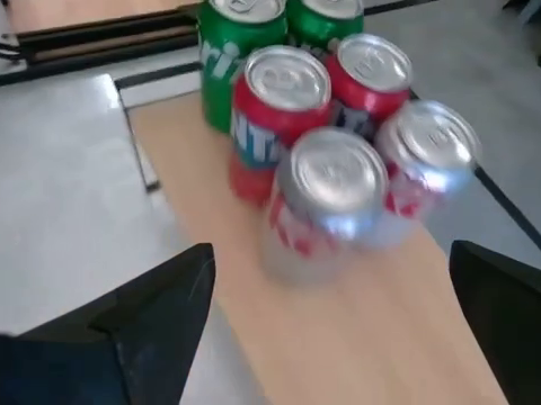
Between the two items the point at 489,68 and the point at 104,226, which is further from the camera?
the point at 489,68

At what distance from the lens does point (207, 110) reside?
32.8 cm

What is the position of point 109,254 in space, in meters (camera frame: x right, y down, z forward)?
(-0.180, 0.059, 0.426)

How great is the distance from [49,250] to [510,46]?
9.088 ft

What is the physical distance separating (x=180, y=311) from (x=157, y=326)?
0.034 feet

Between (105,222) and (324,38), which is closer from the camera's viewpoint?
(324,38)

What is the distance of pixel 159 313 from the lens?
0.242 feet

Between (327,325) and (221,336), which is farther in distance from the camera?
(221,336)

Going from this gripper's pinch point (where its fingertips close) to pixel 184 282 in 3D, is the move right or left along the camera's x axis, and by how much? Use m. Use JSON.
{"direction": "left", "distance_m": 0.038}

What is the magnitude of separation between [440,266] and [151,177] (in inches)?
14.03

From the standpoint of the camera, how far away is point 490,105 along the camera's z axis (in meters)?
1.92

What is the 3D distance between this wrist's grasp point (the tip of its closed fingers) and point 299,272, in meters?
0.15

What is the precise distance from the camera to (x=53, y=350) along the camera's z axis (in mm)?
47

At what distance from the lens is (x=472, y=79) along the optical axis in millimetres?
2001

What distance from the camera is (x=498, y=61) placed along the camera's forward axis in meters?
2.13

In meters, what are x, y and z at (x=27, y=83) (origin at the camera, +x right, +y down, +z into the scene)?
(-0.330, -0.162, 0.521)

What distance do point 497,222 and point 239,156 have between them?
1632 mm

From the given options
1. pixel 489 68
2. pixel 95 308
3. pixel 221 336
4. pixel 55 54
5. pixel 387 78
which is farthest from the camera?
pixel 489 68

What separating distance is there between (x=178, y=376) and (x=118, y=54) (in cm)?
57.7

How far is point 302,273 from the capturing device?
0.26 meters

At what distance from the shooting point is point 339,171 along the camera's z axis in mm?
196

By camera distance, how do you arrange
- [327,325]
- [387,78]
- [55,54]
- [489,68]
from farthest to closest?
1. [489,68]
2. [55,54]
3. [327,325]
4. [387,78]

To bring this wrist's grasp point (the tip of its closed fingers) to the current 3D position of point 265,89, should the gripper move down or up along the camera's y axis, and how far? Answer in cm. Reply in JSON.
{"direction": "up", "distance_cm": 8.6}

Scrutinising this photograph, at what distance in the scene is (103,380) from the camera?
5.7 centimetres

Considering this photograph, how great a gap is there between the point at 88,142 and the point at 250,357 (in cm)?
37.1

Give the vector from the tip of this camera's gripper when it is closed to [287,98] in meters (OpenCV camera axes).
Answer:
(-0.008, -0.080, 0.109)

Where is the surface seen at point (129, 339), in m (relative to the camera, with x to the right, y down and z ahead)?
(-0.024, 0.023, 0.064)
